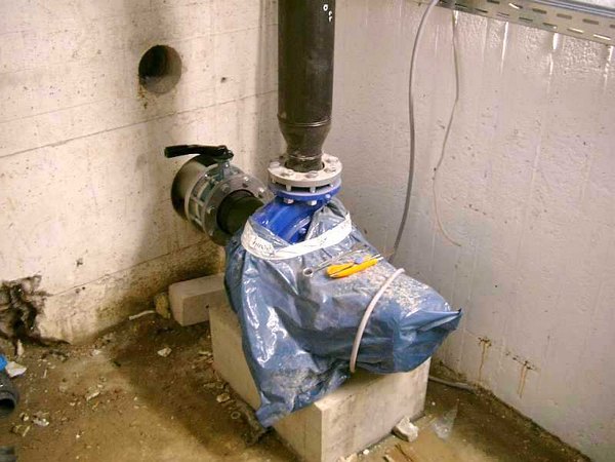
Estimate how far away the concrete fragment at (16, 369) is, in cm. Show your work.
Edge pixels: (5, 369), (27, 369)
Physical size: about 7.6 cm
Size in pixels = 27 - 5 = 22 px
Focal length: about 660 px
Distance = focal length * physical size / size in pixels = 660 * 7.6 / 22 = 228.0 cm
